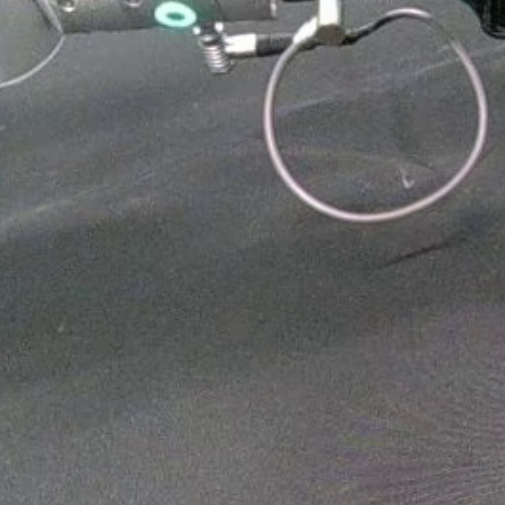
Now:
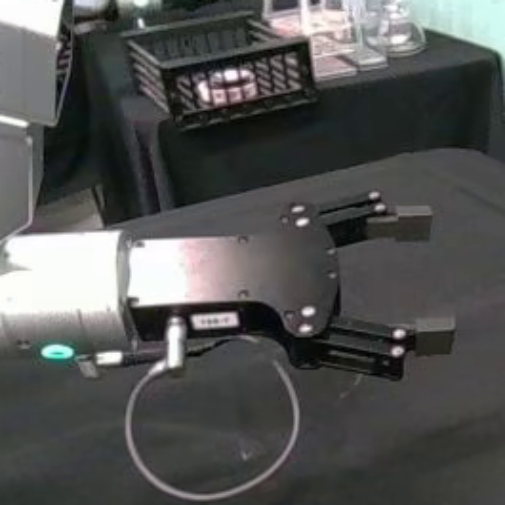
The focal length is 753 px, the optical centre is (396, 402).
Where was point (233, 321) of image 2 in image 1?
out of view
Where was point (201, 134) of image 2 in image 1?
out of view
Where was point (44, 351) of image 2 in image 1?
[159, 12]
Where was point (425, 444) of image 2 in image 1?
out of view
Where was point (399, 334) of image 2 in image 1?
out of view
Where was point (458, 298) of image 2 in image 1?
out of view
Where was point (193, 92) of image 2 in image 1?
out of view
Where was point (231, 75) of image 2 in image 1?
out of view
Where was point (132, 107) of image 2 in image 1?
out of view
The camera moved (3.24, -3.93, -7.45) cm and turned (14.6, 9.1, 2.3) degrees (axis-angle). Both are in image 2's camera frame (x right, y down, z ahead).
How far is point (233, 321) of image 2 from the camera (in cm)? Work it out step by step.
Match in image 1: out of view, so can't triangulate
Depth ≈ 34.5 cm
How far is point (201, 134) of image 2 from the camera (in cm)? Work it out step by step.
Match in image 1: out of view, so can't triangulate
Depth ≈ 104.8 cm
